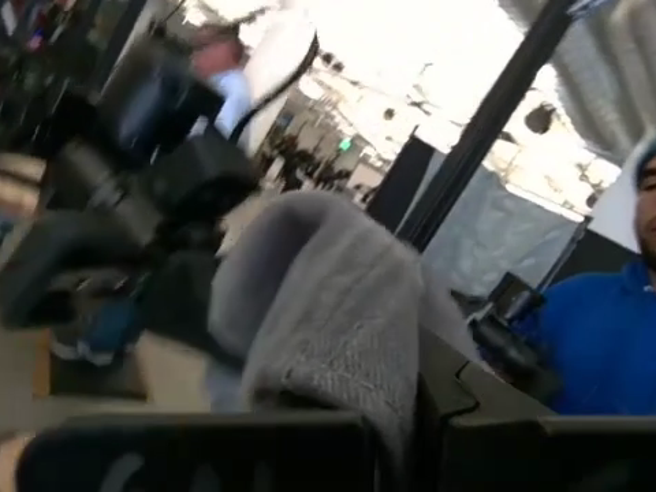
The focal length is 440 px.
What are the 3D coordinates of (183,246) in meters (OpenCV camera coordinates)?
(-0.086, 0.000, 0.268)

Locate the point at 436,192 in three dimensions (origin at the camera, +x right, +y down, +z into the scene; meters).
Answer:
(0.133, -0.066, 0.537)

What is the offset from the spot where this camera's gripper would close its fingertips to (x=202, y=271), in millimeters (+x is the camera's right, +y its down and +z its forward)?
(-86, -5, 149)

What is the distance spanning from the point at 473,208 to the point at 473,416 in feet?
8.683

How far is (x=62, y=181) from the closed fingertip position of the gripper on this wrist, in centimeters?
28.5

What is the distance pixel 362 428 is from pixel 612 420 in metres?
0.021

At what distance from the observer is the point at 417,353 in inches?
2.98

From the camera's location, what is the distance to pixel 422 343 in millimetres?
80

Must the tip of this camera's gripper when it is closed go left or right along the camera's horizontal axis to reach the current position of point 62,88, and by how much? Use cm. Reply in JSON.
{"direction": "left", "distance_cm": 19.6}

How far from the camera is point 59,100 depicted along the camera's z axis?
306 millimetres

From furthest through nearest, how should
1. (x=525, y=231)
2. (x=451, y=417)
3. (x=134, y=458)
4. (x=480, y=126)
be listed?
(x=525, y=231) > (x=480, y=126) > (x=451, y=417) > (x=134, y=458)

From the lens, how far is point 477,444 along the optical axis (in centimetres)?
4.9

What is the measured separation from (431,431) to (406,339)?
0.055 feet

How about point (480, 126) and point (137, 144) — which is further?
point (480, 126)

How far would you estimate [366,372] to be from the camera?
68 millimetres

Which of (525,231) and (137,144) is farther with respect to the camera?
(525,231)

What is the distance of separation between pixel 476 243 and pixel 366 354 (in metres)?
2.541

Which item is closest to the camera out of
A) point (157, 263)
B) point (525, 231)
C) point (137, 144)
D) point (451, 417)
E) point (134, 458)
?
point (134, 458)

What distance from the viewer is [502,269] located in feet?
7.684

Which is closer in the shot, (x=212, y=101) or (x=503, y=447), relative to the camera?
(x=503, y=447)

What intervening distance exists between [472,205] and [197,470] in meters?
2.678

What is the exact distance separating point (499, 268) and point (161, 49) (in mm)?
2318

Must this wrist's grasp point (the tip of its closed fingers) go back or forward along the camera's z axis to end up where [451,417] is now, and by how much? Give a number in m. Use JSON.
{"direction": "back", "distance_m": 0.051}

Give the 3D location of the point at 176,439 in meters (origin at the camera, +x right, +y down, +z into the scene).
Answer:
(-0.012, 0.015, 0.035)

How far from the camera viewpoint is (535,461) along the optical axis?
0.038 m

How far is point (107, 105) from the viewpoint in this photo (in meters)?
0.307

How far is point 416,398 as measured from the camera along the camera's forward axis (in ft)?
0.223
